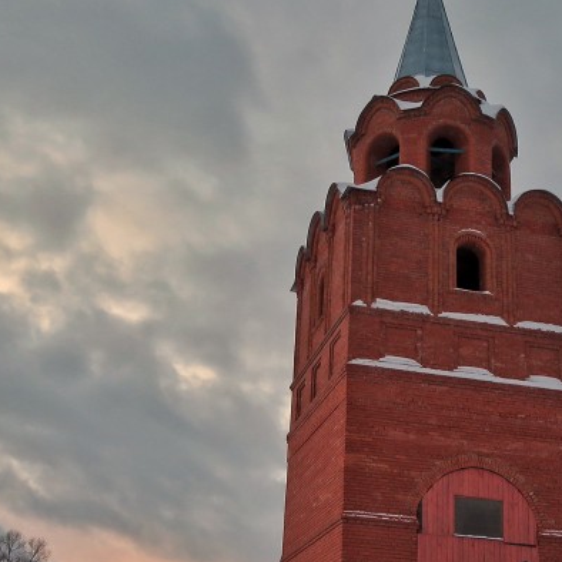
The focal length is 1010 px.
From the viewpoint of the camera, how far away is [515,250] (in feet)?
63.5

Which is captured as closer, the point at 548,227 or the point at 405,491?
the point at 405,491

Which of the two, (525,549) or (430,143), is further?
(430,143)

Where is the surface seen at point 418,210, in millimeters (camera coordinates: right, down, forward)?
(2639, -1356, 19329)

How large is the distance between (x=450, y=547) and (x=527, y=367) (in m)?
3.71

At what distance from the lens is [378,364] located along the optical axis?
17.6 metres

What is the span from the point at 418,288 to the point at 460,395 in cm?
219

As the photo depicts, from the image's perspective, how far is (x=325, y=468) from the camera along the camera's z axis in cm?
1808

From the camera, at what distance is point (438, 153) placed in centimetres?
2148

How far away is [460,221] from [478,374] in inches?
126

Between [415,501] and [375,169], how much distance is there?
7908mm

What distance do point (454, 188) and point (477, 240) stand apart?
3.61ft

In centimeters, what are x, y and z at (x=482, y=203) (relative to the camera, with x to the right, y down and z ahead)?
(396, -153, 1970)

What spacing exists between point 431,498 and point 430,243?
4892 millimetres

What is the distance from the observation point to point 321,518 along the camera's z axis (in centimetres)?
1787

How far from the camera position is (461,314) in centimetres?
1849

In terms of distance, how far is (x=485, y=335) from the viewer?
18409mm

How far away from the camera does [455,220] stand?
1945 cm

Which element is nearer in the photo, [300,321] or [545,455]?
[545,455]

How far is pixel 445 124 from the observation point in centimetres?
2113

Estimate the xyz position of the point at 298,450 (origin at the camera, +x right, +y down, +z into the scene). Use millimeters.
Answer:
(369, 3442, 20679)
